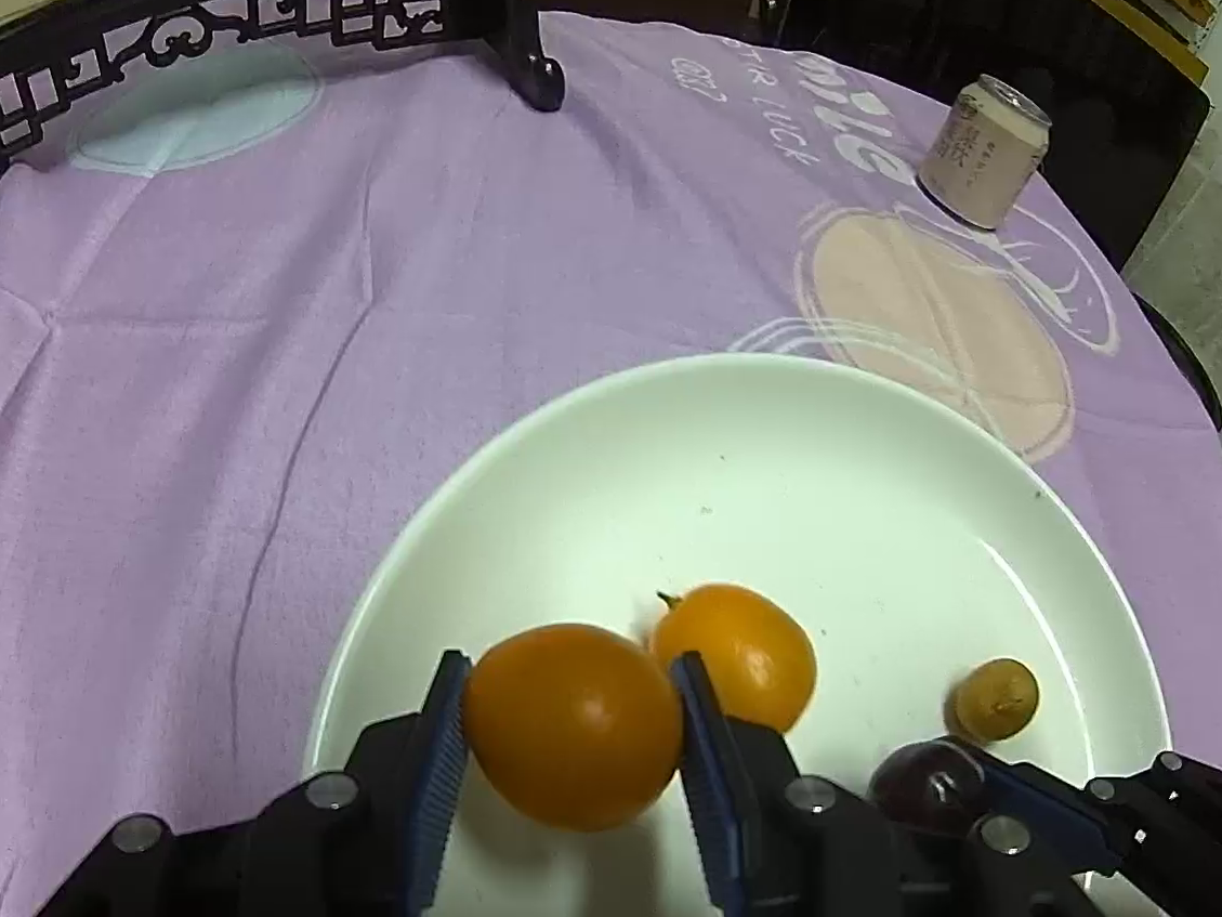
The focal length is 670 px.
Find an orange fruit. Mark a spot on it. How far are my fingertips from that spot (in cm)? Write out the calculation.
Where the fingertips would meet: pixel (567, 671), depth ≈ 13.1 cm
Orange fruit: pixel (570, 721), depth ≈ 9.5 cm
Forward = object depth − fingertip depth = 9.5 − 13.1 = -3.6 cm
Right of the fingertips ≈ 0.1 cm
Down from the fingertips ≈ -0.2 cm
Total distance = √(forward² + right² + down²) = √((-3.6)² + 0.1² + (-0.2)²) = 3.6 cm
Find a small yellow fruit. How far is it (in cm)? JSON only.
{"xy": [998, 697], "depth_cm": 15.3}
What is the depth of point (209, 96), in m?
0.288
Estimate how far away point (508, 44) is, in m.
0.307
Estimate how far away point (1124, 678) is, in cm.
16.1
